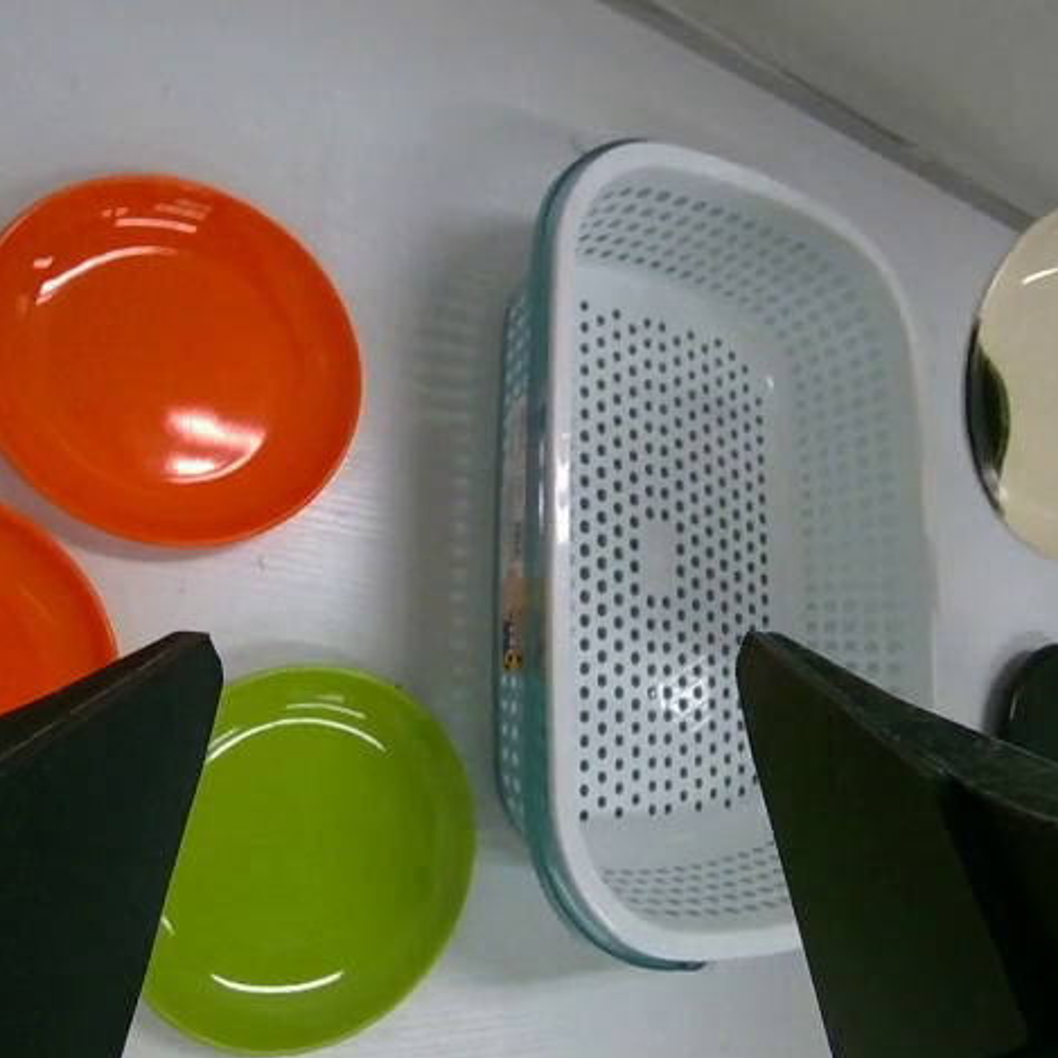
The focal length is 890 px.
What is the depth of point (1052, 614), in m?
0.677
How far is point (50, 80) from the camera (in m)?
0.350
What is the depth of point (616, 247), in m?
0.453
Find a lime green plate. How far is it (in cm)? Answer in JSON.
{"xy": [325, 862], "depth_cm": 36.5}
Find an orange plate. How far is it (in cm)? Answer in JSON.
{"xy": [159, 348], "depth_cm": 35.4}
